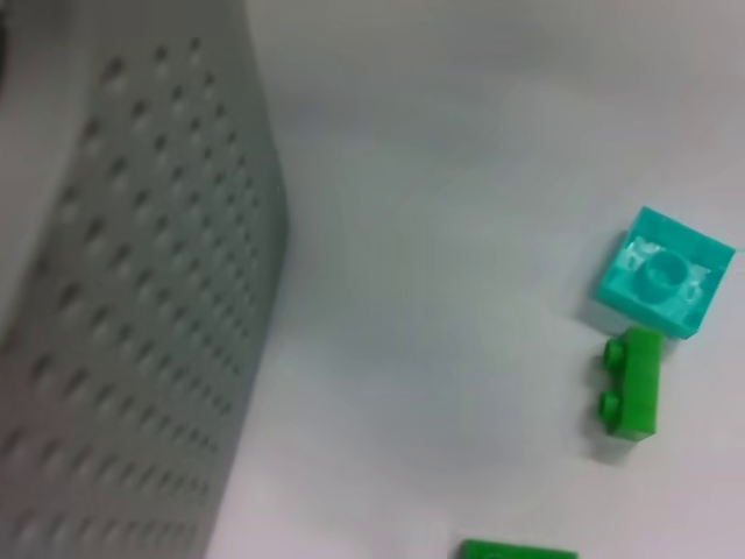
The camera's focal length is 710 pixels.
- Whats the length of the darker green block near (631, 382)
- 34 mm.
- Distance, the darker green block near (631, 382) to the teal block near (664, 271)?
- 41 mm.
- What's the distance from my viewpoint to the teal block near (664, 271)?
- 226 mm.
